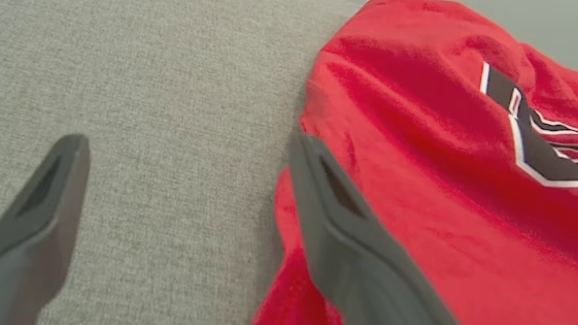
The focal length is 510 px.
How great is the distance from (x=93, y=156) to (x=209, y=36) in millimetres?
122

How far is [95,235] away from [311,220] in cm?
10.5

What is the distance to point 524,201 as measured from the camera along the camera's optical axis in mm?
257

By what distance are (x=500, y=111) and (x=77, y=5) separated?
0.721ft

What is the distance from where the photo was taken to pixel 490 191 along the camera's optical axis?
0.261 meters

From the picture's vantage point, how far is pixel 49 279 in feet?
0.255

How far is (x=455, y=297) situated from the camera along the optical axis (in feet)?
0.706

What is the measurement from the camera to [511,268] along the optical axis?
24.2cm

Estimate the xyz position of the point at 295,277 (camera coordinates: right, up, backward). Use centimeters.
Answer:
(0.1, -3.7, -17.2)

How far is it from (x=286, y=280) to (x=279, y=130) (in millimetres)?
94

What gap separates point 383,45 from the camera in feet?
0.951

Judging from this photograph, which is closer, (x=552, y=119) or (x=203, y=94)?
(x=203, y=94)

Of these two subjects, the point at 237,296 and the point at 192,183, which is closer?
the point at 237,296

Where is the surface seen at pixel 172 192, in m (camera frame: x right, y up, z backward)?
(-0.045, -0.012, -0.195)

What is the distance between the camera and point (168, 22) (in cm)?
28.0

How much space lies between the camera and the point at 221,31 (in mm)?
295

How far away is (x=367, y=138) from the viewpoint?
25.4 centimetres

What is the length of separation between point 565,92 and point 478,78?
110 millimetres

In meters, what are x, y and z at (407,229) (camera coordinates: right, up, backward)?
(0.047, -0.027, -0.224)

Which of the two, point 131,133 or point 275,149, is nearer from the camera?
point 131,133

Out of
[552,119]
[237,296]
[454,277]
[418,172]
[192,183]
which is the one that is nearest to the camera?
[237,296]

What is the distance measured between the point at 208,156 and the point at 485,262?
0.125m

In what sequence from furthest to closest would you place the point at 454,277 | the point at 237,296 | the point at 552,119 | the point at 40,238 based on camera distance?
the point at 552,119
the point at 454,277
the point at 237,296
the point at 40,238
